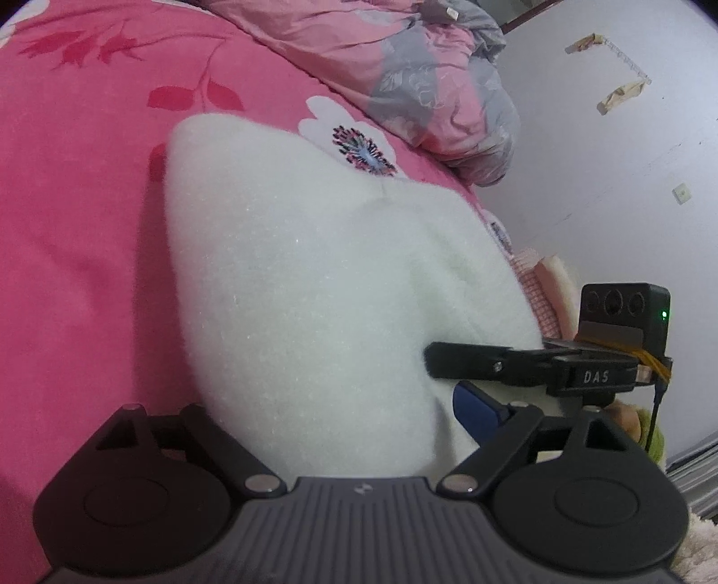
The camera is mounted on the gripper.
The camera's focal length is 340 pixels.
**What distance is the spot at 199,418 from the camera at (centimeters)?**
8.6 cm

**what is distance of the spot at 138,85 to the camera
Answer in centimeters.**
18.8 cm

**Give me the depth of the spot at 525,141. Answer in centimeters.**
151.7 cm

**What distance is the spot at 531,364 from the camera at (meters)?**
0.164 m

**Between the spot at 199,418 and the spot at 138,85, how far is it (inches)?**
11.1 in

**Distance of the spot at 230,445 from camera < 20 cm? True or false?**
true

